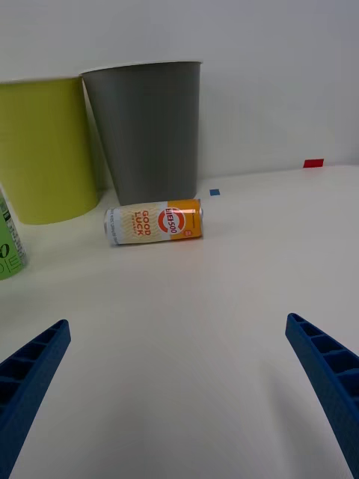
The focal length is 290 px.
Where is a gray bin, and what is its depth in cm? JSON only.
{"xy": [149, 129], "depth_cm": 45.7}
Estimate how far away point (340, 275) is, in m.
0.305
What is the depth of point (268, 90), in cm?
59.8
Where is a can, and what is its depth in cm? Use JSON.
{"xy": [181, 218], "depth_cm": 38.8}
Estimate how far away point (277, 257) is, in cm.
34.8
